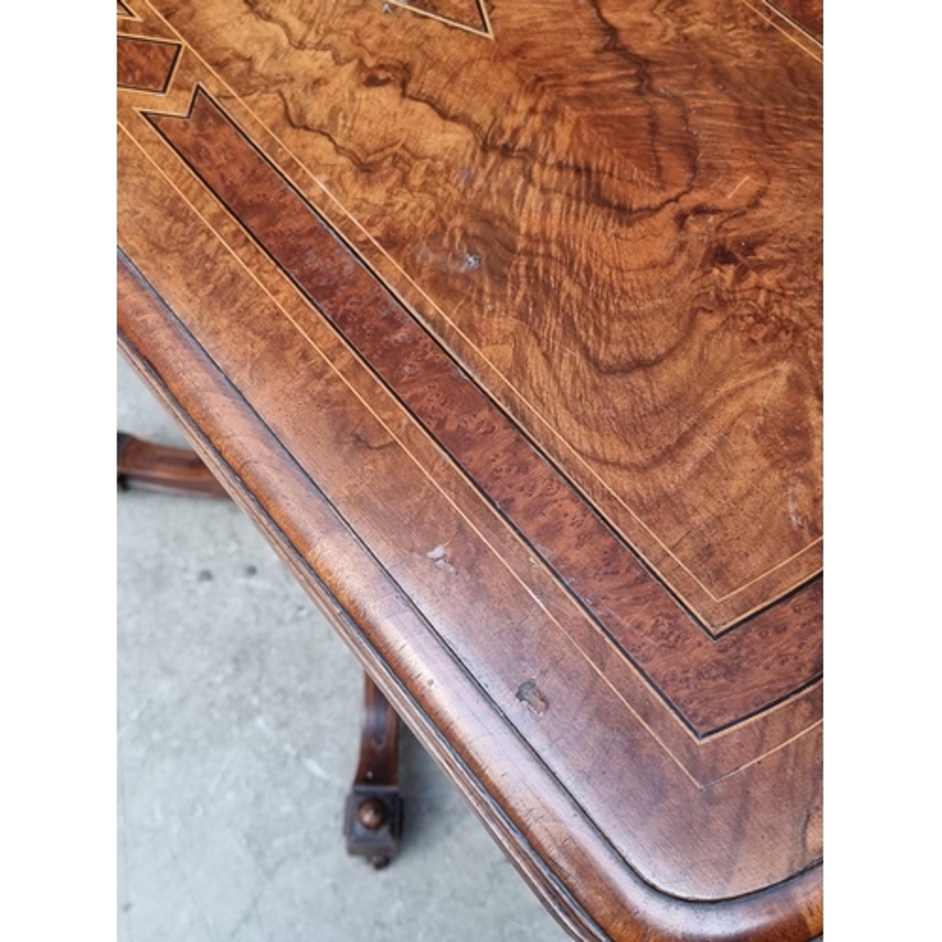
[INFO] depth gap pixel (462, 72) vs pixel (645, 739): 0.22 m.
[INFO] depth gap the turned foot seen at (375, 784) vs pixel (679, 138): 0.45 m.
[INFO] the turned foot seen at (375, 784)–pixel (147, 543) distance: 0.45 m.
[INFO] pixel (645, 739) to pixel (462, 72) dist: 0.54 m.
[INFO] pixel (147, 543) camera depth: 1.92 m.
